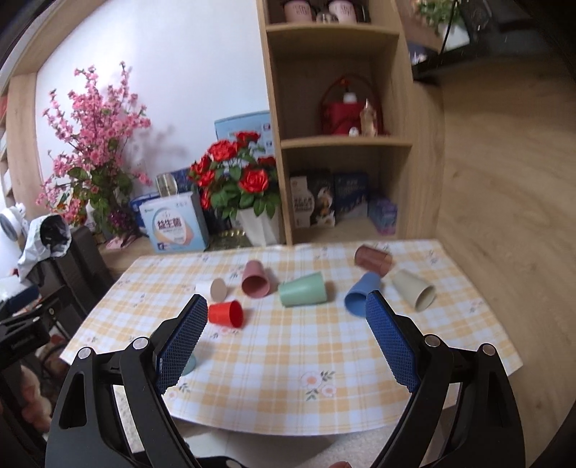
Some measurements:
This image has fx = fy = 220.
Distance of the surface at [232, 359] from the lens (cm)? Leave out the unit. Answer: 39.6
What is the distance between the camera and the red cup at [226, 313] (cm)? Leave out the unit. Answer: 44.4
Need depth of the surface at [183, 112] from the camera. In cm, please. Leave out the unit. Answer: 87.6
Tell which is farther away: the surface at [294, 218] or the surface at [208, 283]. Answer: surface at [294, 218]
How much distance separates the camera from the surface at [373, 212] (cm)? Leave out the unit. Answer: 89.3
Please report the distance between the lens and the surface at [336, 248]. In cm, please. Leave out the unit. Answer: 72.5
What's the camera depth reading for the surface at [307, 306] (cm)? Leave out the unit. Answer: 51.4
